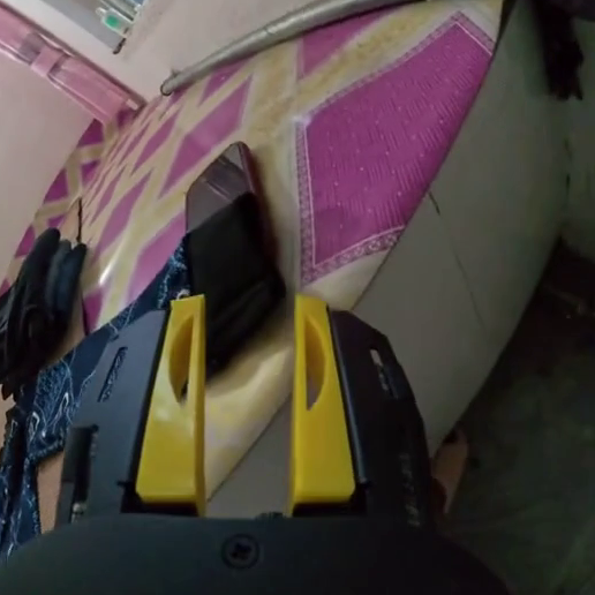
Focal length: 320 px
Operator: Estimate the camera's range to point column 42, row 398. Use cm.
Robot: 43.5 cm
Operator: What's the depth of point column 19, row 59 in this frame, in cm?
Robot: 106.3 cm
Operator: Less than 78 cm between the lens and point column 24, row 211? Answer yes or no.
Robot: no
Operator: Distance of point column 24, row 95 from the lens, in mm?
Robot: 1301 mm
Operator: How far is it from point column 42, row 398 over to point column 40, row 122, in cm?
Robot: 199.5 cm
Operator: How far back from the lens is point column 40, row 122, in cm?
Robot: 144.8 cm
